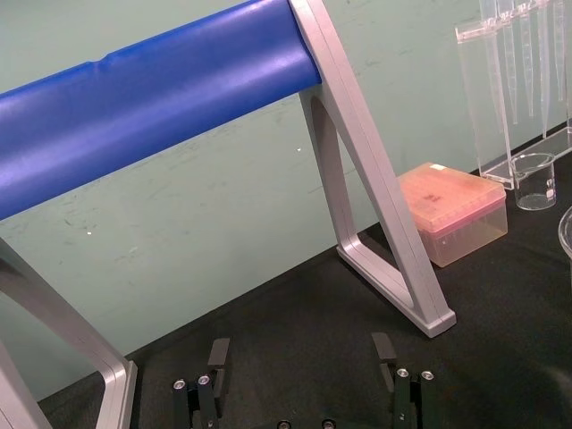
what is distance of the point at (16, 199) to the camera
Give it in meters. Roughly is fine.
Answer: 0.20 m.
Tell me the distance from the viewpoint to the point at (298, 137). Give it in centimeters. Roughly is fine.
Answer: 59 cm.
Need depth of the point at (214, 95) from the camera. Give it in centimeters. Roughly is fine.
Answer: 21 cm.
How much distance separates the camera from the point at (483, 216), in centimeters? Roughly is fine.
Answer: 28 cm.
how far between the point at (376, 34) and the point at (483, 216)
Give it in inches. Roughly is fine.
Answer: 17 in.
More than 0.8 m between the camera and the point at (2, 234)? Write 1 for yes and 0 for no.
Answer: 0
